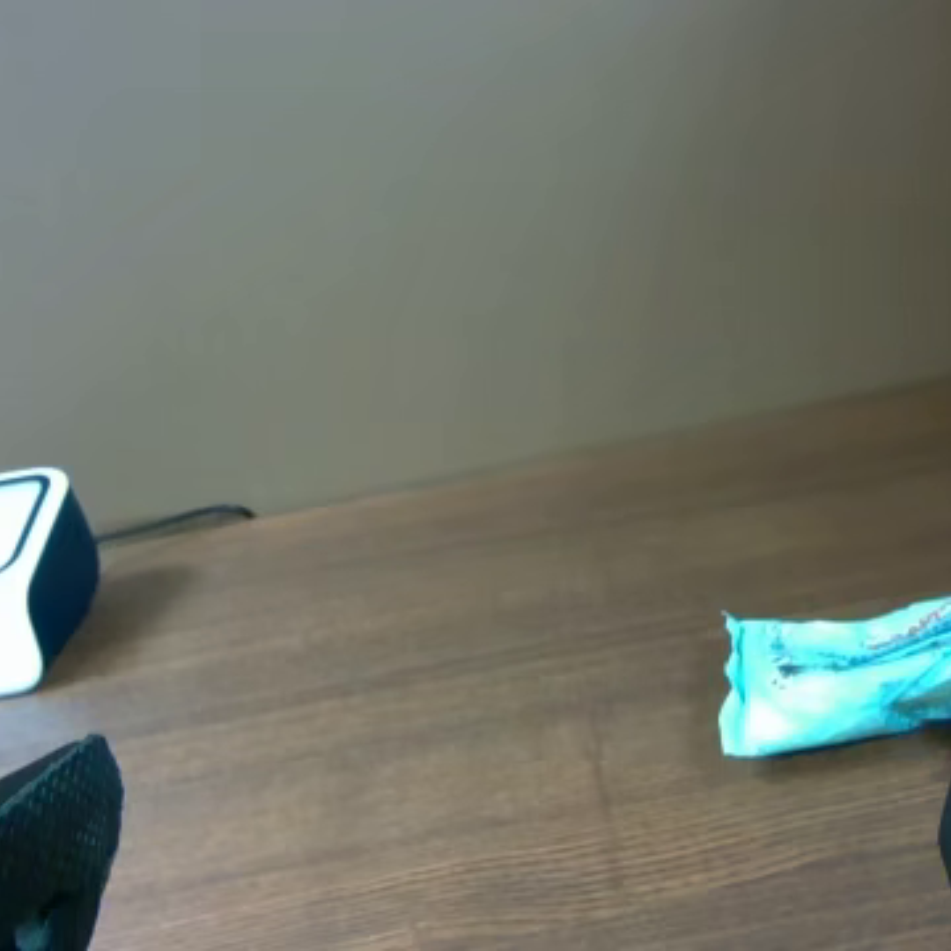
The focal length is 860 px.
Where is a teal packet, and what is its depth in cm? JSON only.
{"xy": [841, 682], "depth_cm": 33.1}
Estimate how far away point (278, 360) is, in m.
0.589
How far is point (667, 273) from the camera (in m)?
0.606
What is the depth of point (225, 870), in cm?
33.3
